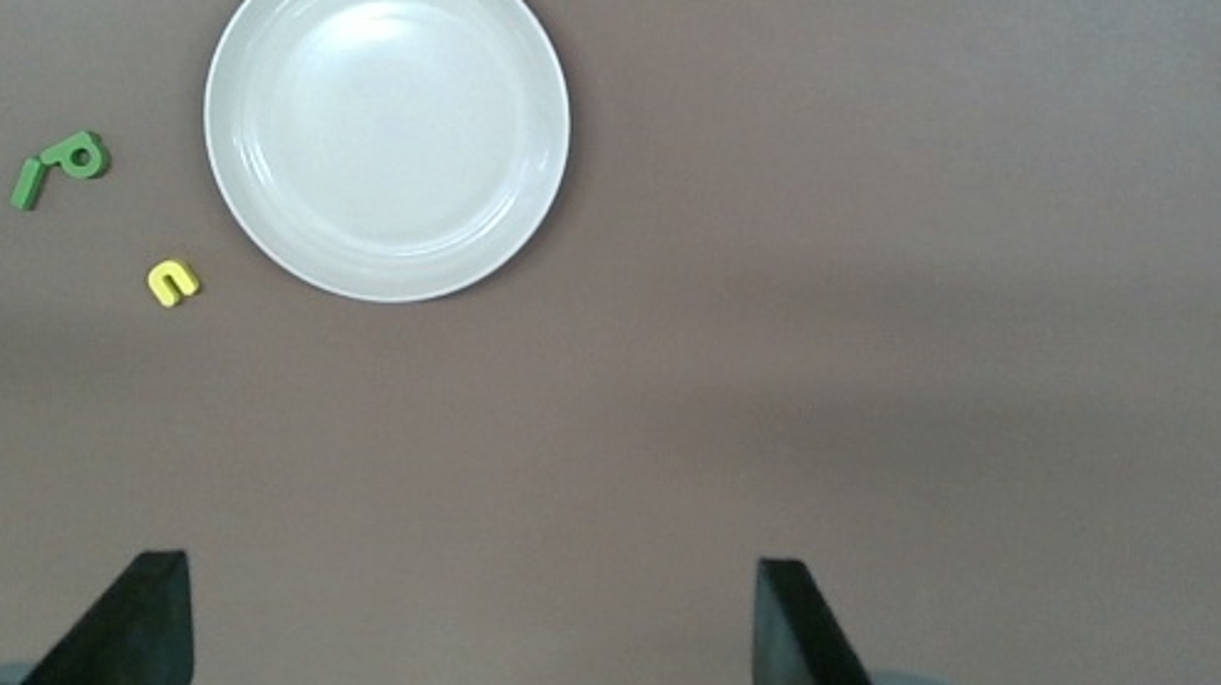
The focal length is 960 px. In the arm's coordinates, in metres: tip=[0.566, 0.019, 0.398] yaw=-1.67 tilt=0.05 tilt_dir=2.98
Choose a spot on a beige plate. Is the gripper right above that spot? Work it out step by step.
Beige plate: pixel (385, 120)
Going straight down, the gripper lands at: (520, 223)
Error right in the image ≈ -0.075 m
Error up in the image ≈ 0.058 m
Image right, in the arm's axes = (cos(yaw), sin(yaw)) = (cos(-1.67), sin(-1.67)) = (-0.099, -0.995)
Image up, in the arm's axes = (-sin(yaw), cos(yaw)) = (0.995, -0.099)
Move = error right × image right + error up × image up = -0.075 × (-0.099, -0.995) + 0.058 × (0.995, -0.099) = (0.065, 0.069) m
Goal = tip + move = (0.566, 0.019) + (0.065, 0.069) = (0.631, 0.088) m
Distance to move = √(0.065² + 0.069²) = 0.095 m
Lined up (within 0.02 m)? 0.095 ≥ 0.02, so no
